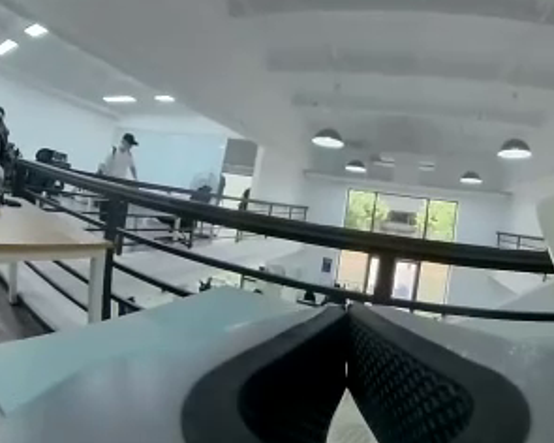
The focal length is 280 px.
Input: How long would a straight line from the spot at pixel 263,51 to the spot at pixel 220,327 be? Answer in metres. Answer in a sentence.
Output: I'd say 4.80 m.
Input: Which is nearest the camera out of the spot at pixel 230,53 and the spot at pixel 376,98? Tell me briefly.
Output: Looks like the spot at pixel 230,53.
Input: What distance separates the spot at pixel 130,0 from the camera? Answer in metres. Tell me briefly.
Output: Roughly 2.63 m.
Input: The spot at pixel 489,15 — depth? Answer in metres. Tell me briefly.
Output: 2.19 m, roughly.
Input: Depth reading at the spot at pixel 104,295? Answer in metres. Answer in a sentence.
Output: The camera is 1.55 m from the spot at pixel 104,295.
